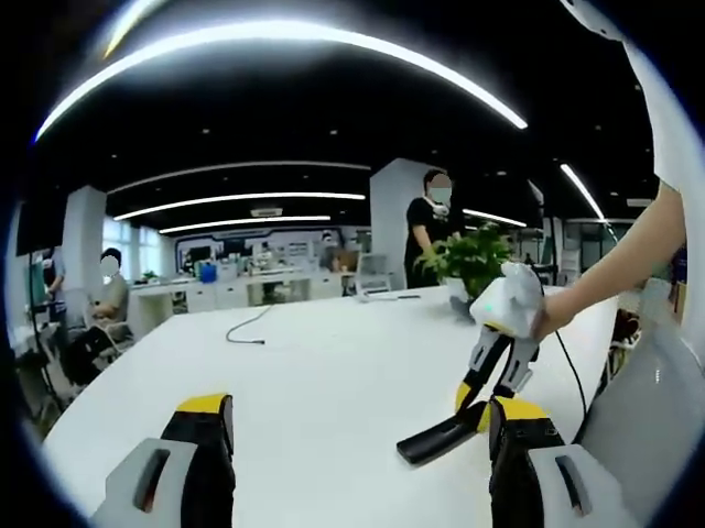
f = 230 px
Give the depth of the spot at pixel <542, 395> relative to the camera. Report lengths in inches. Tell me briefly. Relative to the camera, the spot at pixel <542, 395> sits at a depth of 10.4 in.
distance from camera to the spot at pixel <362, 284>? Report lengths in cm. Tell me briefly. Along the camera's viewing axis, the spot at pixel <362, 284> is 285.2 cm out.
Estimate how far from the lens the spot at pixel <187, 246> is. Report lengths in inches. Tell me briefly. The spot at pixel <187, 246> is at a depth of 157.9 in.
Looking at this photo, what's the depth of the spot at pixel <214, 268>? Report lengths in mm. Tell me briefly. The distance between the lens and the spot at pixel <214, 268> is 2812 mm.
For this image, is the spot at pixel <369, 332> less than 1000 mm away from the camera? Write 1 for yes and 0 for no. 1
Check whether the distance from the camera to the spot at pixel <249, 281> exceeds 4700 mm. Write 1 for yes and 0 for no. 0
